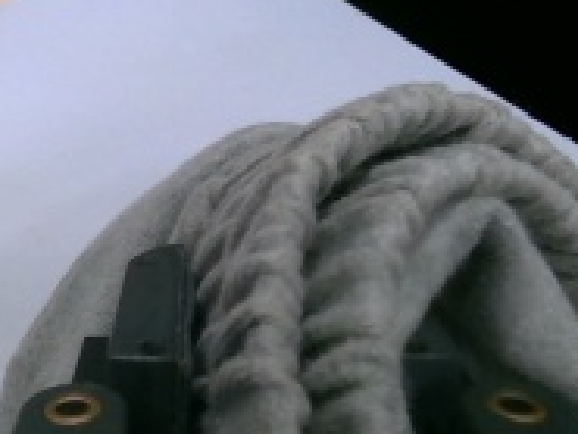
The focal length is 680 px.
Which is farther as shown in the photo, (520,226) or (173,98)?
(173,98)

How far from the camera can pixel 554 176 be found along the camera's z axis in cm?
11.6

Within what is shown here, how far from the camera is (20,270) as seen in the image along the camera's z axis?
0.254 meters

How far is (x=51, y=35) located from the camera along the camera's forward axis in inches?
14.15

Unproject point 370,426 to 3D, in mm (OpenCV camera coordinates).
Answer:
(8, 22, 72)

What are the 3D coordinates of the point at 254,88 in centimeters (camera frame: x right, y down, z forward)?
(-2.0, -6.9, 37.6)

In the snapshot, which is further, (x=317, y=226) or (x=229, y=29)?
(x=229, y=29)

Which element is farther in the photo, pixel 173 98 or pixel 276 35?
pixel 276 35

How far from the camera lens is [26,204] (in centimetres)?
27.7

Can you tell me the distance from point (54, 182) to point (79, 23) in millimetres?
126

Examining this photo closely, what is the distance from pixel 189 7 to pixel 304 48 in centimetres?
7.4

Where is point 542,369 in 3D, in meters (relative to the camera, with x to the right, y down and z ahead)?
(0.036, 0.022, 0.102)

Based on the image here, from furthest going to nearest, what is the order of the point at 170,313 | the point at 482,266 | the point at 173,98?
the point at 173,98 → the point at 482,266 → the point at 170,313

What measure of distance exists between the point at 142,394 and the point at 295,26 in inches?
14.99

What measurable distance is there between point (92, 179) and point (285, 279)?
235 mm

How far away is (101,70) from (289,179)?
0.288 metres

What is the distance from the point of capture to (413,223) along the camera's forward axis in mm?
92

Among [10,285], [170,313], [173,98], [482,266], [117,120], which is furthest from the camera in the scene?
[173,98]

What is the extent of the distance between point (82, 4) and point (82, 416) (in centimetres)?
36.1

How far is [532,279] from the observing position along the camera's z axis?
0.342 ft

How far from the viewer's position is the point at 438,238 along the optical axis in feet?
0.317

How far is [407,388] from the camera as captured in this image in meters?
0.081

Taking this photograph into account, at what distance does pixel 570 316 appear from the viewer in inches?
4.13
